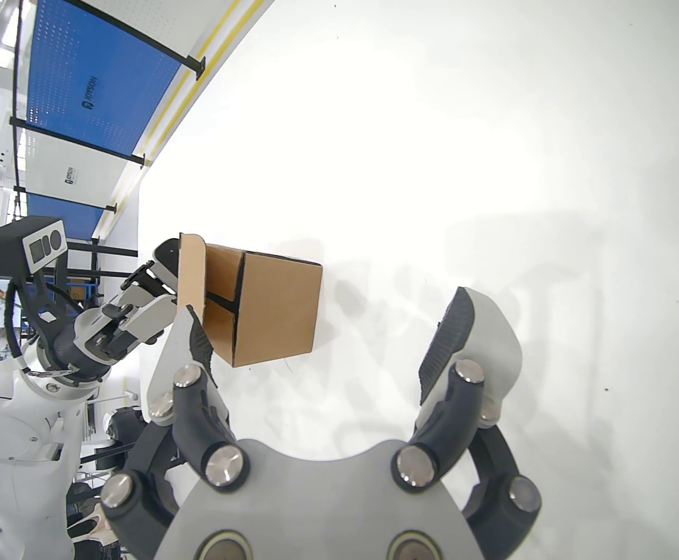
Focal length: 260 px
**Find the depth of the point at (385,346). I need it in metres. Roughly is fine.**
0.19 metres.

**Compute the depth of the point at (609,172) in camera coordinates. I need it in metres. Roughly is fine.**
0.12 metres.

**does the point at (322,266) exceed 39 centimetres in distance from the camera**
No.

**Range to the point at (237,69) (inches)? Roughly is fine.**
14 inches.

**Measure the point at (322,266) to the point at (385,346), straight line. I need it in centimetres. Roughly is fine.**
9 centimetres.

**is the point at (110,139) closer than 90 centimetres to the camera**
No.

